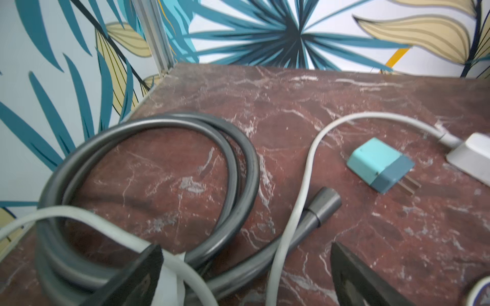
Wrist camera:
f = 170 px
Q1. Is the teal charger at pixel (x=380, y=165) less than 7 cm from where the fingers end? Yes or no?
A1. no

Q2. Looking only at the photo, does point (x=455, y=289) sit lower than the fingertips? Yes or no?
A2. yes

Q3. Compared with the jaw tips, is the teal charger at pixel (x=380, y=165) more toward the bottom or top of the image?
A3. top

